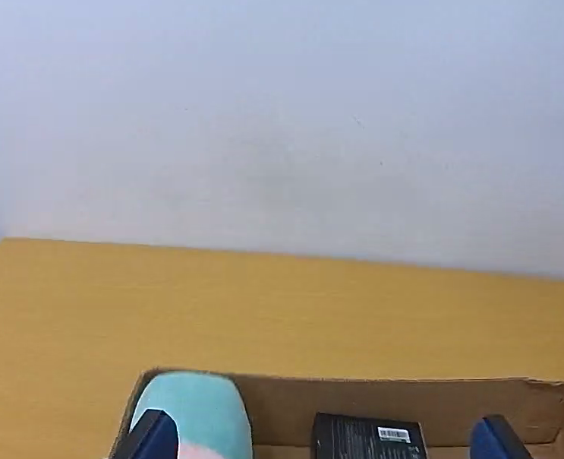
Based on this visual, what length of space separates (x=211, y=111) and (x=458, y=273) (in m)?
0.557

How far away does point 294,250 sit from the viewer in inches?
34.93

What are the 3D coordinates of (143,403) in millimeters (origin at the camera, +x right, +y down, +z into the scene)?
(-107, 128, 325)

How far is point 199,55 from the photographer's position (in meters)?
0.767

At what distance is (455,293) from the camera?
783 mm

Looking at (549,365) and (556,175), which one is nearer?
(549,365)

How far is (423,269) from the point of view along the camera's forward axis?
87.0 centimetres

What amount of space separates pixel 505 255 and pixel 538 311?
174 millimetres

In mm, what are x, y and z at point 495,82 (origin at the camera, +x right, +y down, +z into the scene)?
(384, -282, 769)

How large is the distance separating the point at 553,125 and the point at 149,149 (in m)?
0.769

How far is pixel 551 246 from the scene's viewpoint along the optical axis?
2.886 ft

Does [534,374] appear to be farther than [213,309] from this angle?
No

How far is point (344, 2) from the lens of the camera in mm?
733

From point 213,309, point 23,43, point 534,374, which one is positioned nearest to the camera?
point 534,374

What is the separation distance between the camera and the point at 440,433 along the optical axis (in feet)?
1.369

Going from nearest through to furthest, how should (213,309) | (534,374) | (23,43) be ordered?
(534,374) → (213,309) → (23,43)

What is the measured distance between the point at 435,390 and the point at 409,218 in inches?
19.59

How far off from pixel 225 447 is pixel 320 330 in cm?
35.1

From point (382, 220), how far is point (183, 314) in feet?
1.374

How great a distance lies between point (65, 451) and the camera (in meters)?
0.380

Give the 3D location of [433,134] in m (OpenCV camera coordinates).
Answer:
(0.271, -0.178, 0.807)

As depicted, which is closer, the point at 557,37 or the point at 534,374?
the point at 534,374

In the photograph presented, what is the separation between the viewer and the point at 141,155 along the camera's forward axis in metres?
0.826
